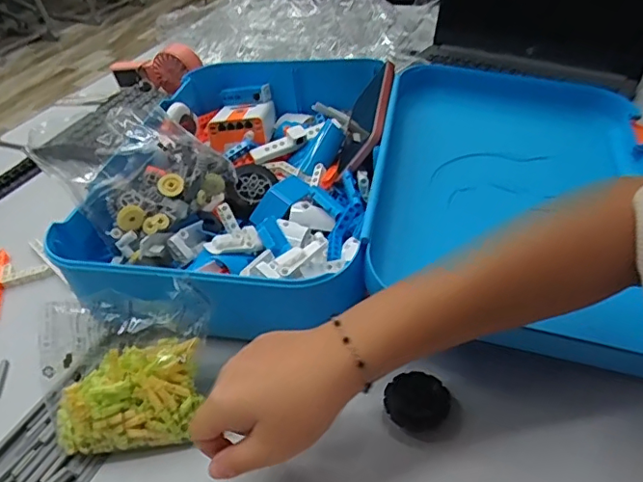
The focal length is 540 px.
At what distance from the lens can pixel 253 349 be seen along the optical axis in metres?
0.349

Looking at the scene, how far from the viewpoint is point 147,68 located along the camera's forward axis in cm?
85.0

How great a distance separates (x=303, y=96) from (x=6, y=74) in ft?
7.391

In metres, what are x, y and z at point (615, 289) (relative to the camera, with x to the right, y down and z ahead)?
(0.189, 0.031, 0.349)

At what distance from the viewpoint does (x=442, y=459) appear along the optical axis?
0.387 m

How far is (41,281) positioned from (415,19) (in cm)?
72.1

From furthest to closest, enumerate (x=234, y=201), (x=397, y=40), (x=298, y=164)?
(x=397, y=40) → (x=298, y=164) → (x=234, y=201)

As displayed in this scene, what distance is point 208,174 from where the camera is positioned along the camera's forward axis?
553 millimetres

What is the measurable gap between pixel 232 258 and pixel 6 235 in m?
0.300

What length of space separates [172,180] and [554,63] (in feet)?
1.921

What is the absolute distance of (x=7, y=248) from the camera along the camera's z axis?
1.981 ft

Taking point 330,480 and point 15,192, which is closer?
point 330,480

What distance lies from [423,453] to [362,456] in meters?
0.044

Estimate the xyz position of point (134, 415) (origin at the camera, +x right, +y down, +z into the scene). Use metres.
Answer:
(-0.135, 0.125, 0.392)

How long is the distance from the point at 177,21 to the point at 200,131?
45.5 centimetres

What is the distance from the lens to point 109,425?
38.7cm

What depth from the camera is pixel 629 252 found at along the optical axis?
34.4cm

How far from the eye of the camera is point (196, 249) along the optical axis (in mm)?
533

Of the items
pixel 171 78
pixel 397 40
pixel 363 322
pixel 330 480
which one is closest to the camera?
pixel 363 322

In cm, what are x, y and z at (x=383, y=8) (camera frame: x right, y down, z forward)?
(10.3, -38.7, 90.2)

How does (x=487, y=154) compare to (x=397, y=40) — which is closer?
(x=487, y=154)

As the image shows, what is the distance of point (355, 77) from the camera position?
0.690m

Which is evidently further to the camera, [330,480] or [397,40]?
[397,40]
